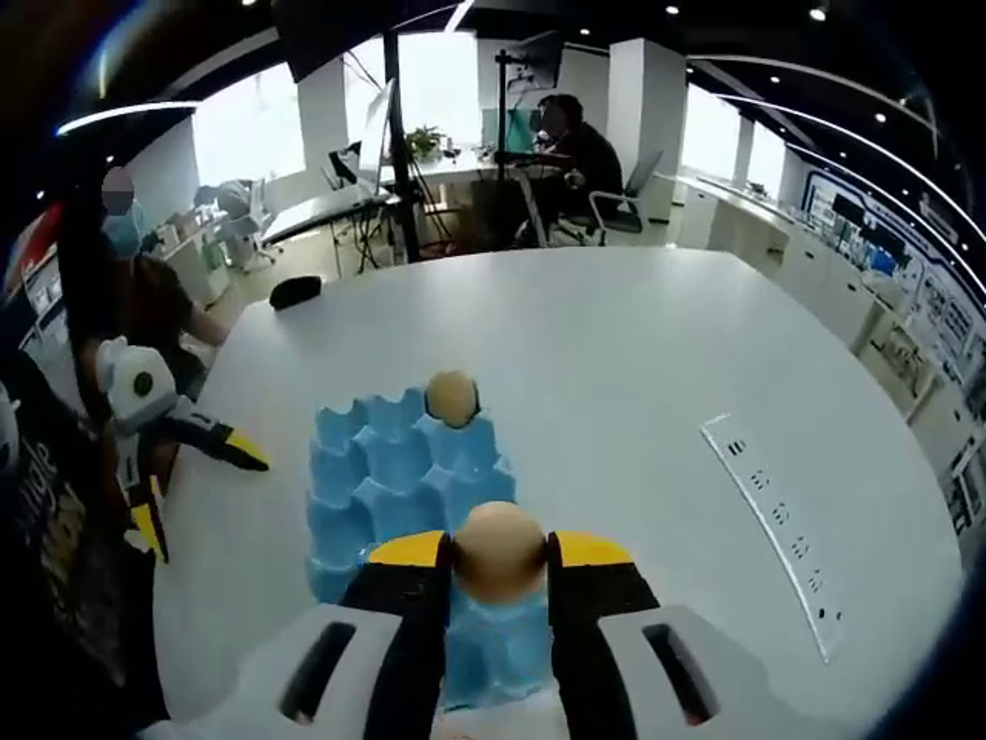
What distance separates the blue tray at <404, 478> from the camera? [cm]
approx. 20.9 cm
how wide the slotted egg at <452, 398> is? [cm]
approx. 4.1 cm
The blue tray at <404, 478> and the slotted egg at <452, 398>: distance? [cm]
approx. 7.1 cm
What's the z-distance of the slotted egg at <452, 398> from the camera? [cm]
approx. 24.5 cm
